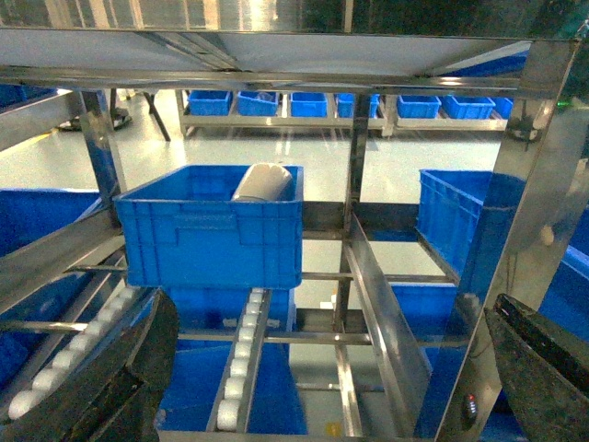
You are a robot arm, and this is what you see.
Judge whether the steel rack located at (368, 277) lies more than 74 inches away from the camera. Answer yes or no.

No

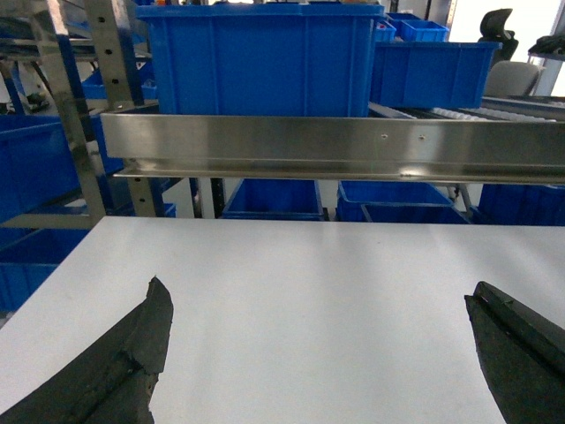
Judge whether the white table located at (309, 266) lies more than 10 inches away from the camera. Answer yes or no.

Yes

